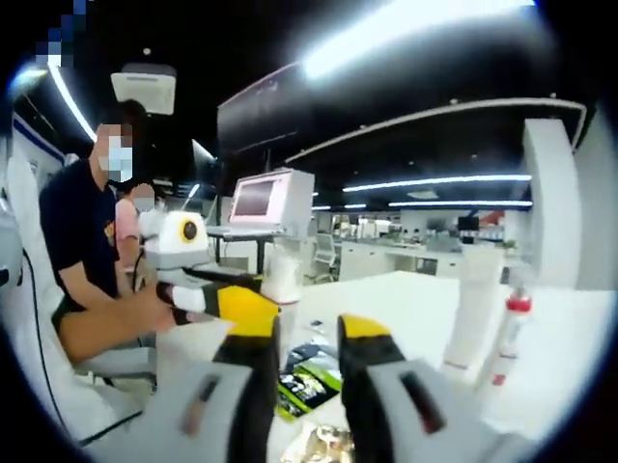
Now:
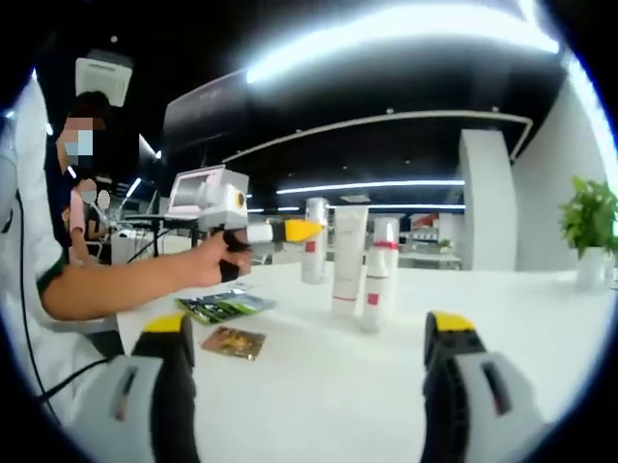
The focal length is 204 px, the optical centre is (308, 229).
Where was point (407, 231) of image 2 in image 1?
[475, 229]
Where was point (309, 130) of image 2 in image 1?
[373, 126]
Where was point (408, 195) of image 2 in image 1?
[476, 190]
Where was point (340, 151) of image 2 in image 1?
[406, 146]
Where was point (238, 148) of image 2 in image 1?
[302, 146]
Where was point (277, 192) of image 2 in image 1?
[344, 190]
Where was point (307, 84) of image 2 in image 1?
[365, 77]
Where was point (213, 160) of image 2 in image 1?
[276, 159]
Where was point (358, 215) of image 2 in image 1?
[492, 260]
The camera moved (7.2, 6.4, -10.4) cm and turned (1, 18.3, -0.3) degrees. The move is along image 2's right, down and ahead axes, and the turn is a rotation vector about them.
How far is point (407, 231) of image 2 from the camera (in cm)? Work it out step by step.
Match in image 1: (475, 229)
Lens distortion: too large to triangulate
Estimated depth ≈ 468.7 cm
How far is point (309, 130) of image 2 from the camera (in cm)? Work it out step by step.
Match in image 1: (373, 126)
Lens distortion: too large to triangulate
Estimated depth ≈ 301.5 cm
